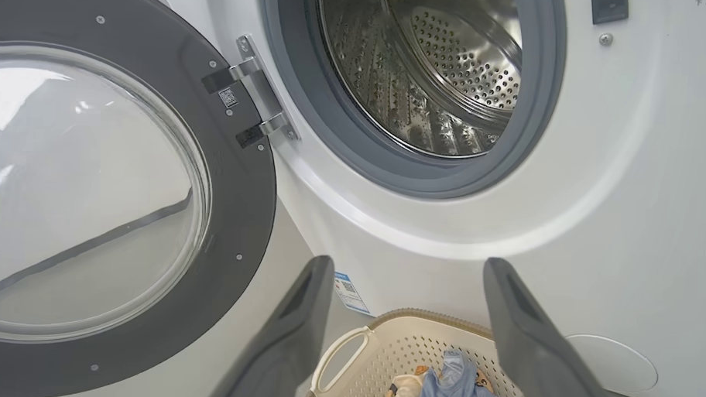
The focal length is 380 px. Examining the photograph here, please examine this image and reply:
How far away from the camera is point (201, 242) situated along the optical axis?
0.521 meters

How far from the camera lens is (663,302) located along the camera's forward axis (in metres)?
0.313

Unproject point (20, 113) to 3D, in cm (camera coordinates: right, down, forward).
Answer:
(-34.6, -8.8, 43.6)

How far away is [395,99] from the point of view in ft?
2.226

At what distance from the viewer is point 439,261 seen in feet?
1.588

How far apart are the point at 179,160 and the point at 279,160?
0.142 m

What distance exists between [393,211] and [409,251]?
0.191ft

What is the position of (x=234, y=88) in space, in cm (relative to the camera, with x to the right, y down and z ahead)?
(-14.5, -13.5, 50.6)

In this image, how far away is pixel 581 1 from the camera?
0.258 m

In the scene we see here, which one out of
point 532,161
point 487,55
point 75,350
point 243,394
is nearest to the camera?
point 243,394

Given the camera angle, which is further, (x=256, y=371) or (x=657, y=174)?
(x=657, y=174)

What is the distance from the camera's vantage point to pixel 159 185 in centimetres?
50.1

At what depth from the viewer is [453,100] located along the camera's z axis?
0.724m

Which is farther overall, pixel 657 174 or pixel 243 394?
pixel 657 174

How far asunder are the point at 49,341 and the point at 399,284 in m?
0.434

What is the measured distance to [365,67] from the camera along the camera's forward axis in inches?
25.39

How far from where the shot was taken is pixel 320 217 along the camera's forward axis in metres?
0.607

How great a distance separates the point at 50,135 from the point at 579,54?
1.735ft

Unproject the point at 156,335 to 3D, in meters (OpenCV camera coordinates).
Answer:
(-0.255, 0.179, 0.508)

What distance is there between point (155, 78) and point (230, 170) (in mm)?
129

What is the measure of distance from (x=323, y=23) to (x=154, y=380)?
816mm

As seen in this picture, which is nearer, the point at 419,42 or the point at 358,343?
the point at 358,343

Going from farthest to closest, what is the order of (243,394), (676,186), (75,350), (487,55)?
(487,55) → (75,350) → (676,186) → (243,394)
